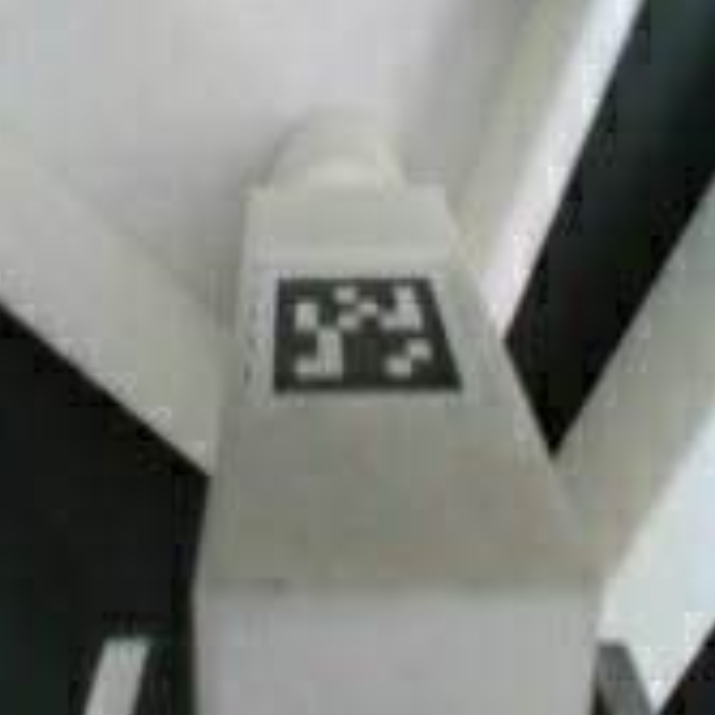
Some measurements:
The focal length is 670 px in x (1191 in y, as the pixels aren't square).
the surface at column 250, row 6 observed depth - 0.131m
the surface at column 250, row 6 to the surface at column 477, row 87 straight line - 0.046m
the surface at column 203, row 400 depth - 0.130m
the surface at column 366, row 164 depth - 0.131m
